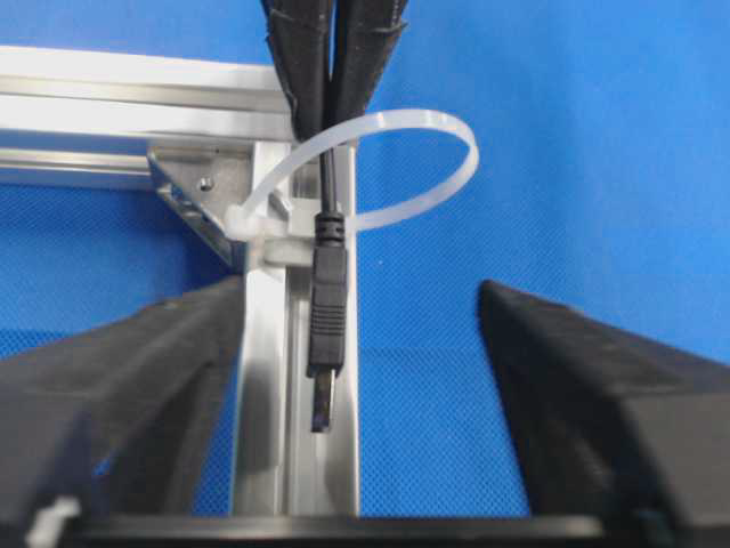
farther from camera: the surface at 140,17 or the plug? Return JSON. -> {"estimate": "surface at 140,17"}
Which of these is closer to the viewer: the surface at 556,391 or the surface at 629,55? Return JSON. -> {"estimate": "surface at 556,391"}
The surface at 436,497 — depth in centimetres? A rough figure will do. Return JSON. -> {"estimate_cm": 20}
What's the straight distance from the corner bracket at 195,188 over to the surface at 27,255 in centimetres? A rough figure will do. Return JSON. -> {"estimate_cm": 5}
